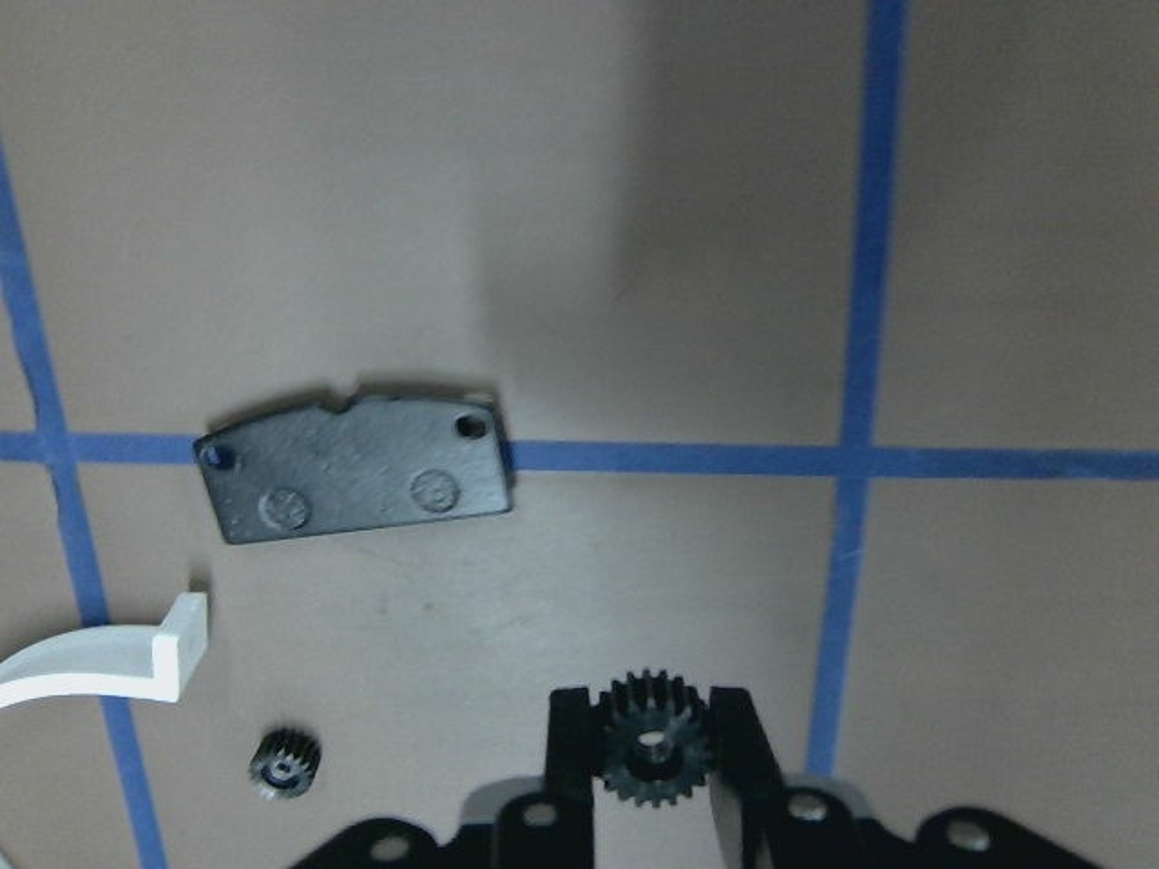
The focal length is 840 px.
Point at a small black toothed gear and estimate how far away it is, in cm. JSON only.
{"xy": [654, 716], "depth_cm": 14.3}
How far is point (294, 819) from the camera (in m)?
0.305
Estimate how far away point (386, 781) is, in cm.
29.9
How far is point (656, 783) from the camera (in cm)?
12.7
